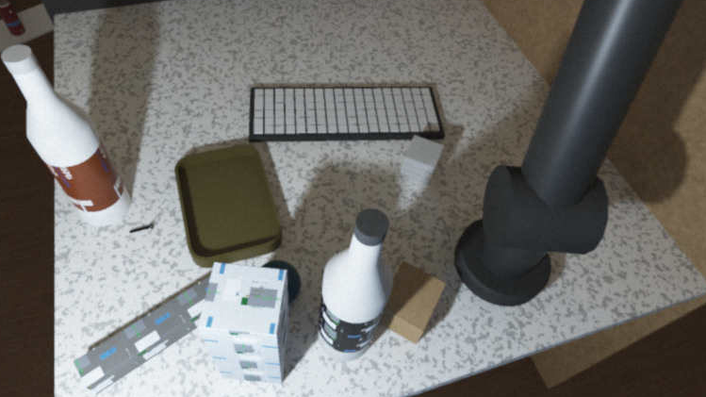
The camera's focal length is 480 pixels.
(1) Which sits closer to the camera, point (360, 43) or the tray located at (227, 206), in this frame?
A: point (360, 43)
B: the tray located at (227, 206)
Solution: B
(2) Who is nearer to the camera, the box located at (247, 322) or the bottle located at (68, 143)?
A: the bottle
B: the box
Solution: B
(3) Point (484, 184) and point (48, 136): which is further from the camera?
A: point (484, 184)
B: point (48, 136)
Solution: A
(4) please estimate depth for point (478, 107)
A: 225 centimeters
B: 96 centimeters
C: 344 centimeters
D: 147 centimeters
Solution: B
